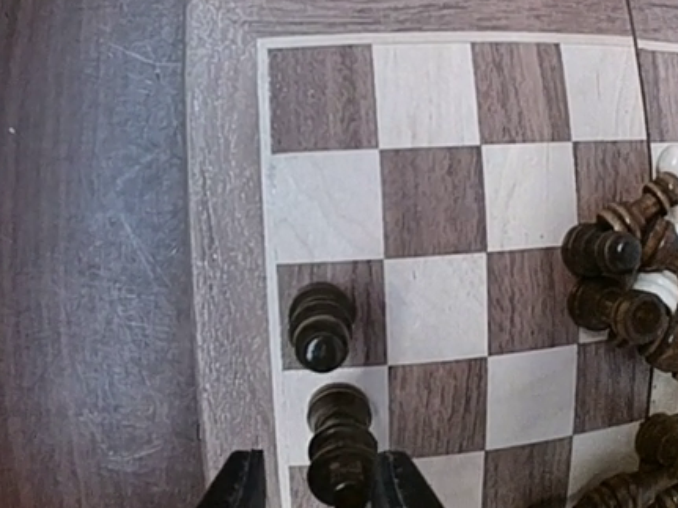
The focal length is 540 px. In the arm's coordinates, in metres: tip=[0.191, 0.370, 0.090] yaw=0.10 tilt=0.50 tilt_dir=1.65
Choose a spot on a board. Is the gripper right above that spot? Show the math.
Board: at (405, 137)
Going straight down, the gripper lands at: (318, 478)
Gap right in the picture: about 0.025 m
Gap up in the picture: about 0.073 m
Picture right, in the arm's axes = (cos(yaw), sin(yaw)) = (cos(0.10), sin(0.10)) = (0.995, 0.100)
Picture up, in the arm's axes = (-sin(yaw), cos(yaw)) = (-0.100, 0.995)
Move = gap right * picture right + gap up * picture up = 0.025 * (0.995, 0.100) + 0.073 * (-0.100, 0.995) = (0.018, 0.075) m
New position = tip + move = (0.191, 0.370) + (0.018, 0.075) = (0.209, 0.445) m
Length of the move = sqrt(0.018^2 + 0.075^2) = 0.077 m
Lined up (within 0.02 m)? 0.077 >= 0.02, so no
